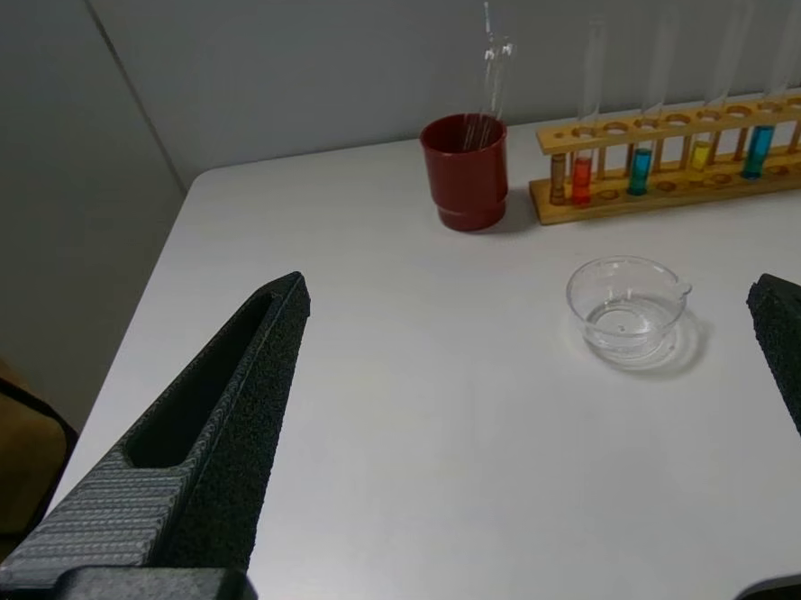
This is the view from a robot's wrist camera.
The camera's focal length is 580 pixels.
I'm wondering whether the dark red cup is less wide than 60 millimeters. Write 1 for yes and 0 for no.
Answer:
0
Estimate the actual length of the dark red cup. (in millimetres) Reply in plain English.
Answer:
The estimated length of the dark red cup is 113 millimeters.
